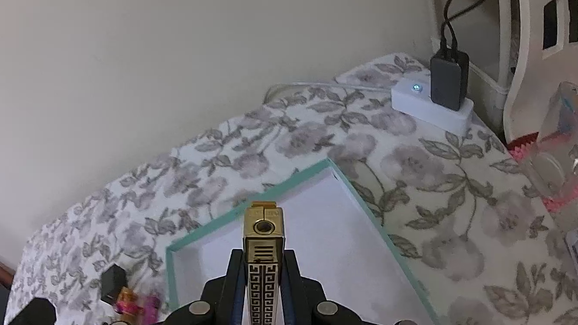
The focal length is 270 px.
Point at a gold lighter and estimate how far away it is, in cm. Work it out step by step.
Position in the image: (263, 226)
Edges: (245, 264), (281, 264)
Size in the image = 281 - 245 = 36 px
Real size: about 1.5 cm
Distance from the camera = focal length * real size / size in the image = 270 * 1.5 / 36 = 11.2 cm
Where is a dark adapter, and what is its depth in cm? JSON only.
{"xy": [448, 68], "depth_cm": 21.7}
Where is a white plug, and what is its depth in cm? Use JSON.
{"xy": [409, 93], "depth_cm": 29.8}
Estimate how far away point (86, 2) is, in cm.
30.8
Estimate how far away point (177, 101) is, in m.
0.480
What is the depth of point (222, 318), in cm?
7.8
